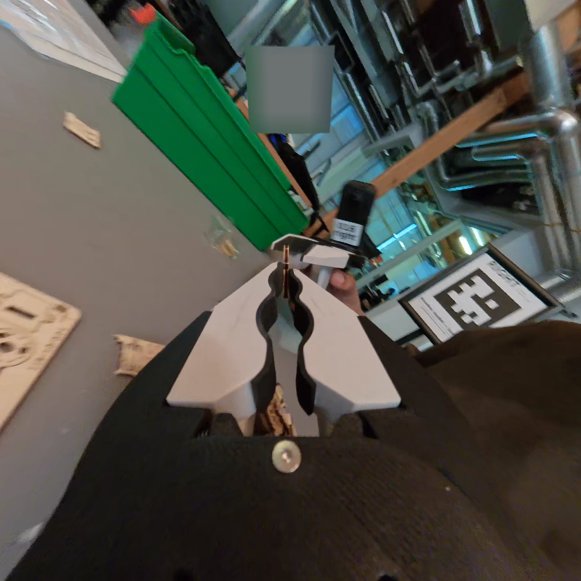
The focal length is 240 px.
**Please tell me the depth of the point at [229, 26] as seen from the camera. Answer in meters.**
4.276

**What's the depth of the grey table near [94, 220] in this frame in meters?**
0.168

**Where along the depth axis is the green bin near [201, 132], counting from the camera in meters?**
0.307

**how far away is the point at [460, 405] from the camera in this shot
Answer in meters.**
0.265

**How far does the point at [469, 82] lie from the point of view of this shot in meters?**
2.317

